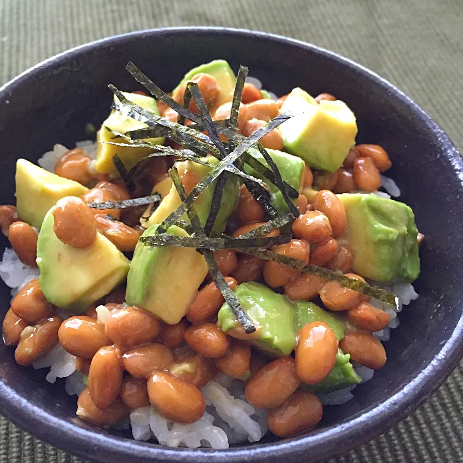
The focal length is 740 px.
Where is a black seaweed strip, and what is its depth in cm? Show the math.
Location: (213, 263)
Opposite edges: (170, 170), (247, 332)
Size in pixels = √((247 - 170)² + (332 - 170)²) = 179 px
Physical size ≈ 3.7 cm
Depth = focal length × physical size / size in pixels = 740 × 3.7 / 179 = 15.3 cm
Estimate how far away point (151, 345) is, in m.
0.15
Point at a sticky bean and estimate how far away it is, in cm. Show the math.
Location: (315, 352)
Opposite edges: (311, 384), (320, 321)
Size in pixels = √((320 - 311)² + (384 - 321)²) = 64 px
Physical size ≈ 1.2 cm
Depth = focal length × physical size / size in pixels = 740 × 1.2 / 64 = 13.9 cm
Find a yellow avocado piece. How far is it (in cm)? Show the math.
Location: (77, 269)
Opposite edges: (37, 254), (118, 283)
Size in pixels = √((118 - 37)² + (283 - 254)²) = 86 px
Physical size ≈ 1.8 cm
Depth = focal length × physical size / size in pixels = 740 × 1.8 / 86 = 15.5 cm
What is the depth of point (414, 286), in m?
0.18
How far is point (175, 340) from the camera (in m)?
0.15
